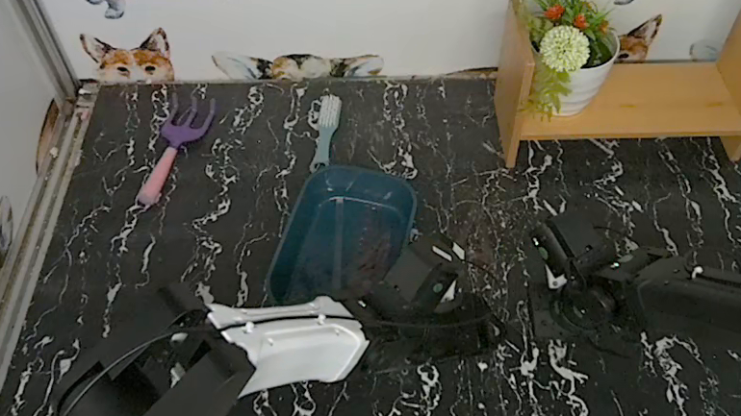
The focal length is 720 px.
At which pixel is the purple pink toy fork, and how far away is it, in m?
(181, 130), 1.177 m
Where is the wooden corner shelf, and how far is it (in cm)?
(727, 99), 112.1 cm
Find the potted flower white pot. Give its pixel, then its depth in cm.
(574, 40), 95.4 cm
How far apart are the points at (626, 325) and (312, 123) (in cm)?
63.7
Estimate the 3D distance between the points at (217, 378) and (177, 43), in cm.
85.3
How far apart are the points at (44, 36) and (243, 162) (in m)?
0.38
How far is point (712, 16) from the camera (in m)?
1.19
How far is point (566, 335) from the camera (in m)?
0.85
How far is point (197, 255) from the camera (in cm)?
102.7
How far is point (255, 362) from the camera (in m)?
0.52
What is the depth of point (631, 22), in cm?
119.9
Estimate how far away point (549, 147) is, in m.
1.15
